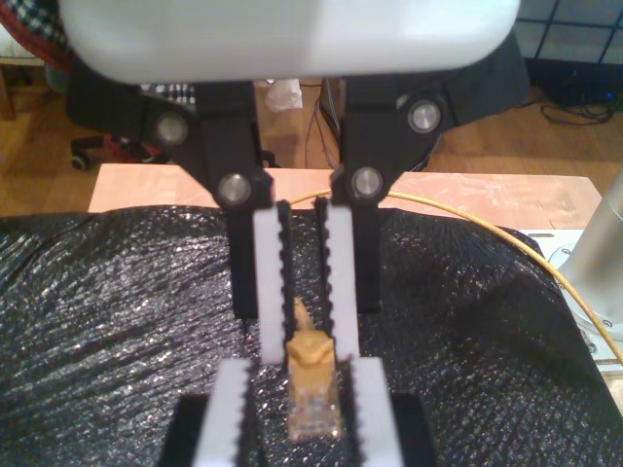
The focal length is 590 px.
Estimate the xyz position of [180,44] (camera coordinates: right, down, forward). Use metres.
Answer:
(-0.022, -0.032, 0.097)

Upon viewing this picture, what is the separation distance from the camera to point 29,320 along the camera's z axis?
432 mm

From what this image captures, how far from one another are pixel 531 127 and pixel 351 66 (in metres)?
2.357

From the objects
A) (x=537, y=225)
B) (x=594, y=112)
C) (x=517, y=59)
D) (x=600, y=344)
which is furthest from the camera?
(x=594, y=112)

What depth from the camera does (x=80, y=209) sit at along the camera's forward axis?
5.555 feet

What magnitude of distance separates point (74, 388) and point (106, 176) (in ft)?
1.091

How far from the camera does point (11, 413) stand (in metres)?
0.388

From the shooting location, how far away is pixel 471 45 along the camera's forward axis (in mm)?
101

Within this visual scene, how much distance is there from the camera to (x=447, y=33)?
99mm

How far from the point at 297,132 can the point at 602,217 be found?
152.4 cm

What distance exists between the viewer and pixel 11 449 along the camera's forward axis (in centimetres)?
37.1

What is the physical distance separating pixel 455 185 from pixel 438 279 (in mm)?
266

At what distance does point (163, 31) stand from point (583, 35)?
2671 mm

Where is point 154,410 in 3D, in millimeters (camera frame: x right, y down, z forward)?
(-104, 113, 394)

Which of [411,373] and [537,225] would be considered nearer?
[411,373]

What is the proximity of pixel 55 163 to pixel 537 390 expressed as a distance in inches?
65.94

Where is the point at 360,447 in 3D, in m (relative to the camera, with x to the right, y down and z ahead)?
(0.008, 0.037, 0.105)

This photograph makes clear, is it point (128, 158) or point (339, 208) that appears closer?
point (339, 208)

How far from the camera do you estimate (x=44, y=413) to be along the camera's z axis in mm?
387

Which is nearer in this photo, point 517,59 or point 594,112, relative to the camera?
point 517,59

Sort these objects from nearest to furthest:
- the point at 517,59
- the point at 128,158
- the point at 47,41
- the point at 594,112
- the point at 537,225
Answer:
1. the point at 517,59
2. the point at 537,225
3. the point at 47,41
4. the point at 128,158
5. the point at 594,112

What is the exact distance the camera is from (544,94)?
8.095 feet

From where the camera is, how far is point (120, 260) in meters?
0.475
